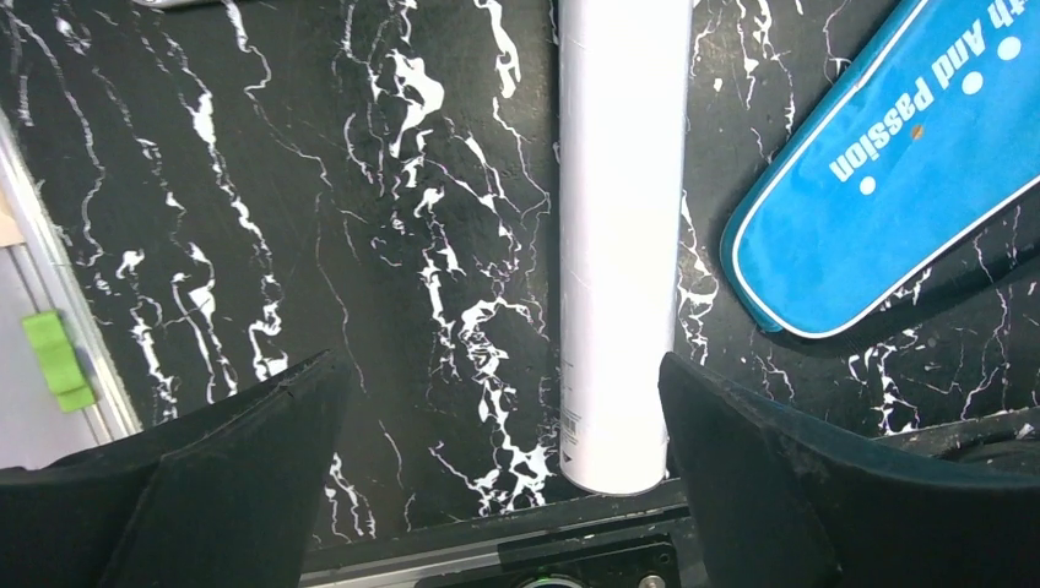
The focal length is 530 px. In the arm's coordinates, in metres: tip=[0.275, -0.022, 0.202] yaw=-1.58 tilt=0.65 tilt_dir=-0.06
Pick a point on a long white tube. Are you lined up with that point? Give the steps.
Long white tube: pixel (626, 37)
Spot straight below the gripper: (495, 259)
Offset right in the picture ≈ 0.061 m
Offset up in the picture ≈ 0.115 m
Picture right, in the arm's axes = (cos(yaw), sin(yaw)) = (cos(-1.58), sin(-1.58)) = (-0.009, -1.000)
Picture up, in the arm's axes = (-sin(yaw), cos(yaw)) = (1.000, -0.009)
Move = offset right × picture right + offset up × picture up = 0.061 × (-0.009, -1.000) + 0.115 × (1.000, -0.009) = (0.114, -0.062) m
Goal = tip + move = (0.275, -0.022) + (0.114, -0.062) = (0.389, -0.084) m
Length of the move = √(0.114² + (-0.062)²) = 0.130 m
Lined up (within 0.02 m)? 0.130 ≥ 0.02, so no
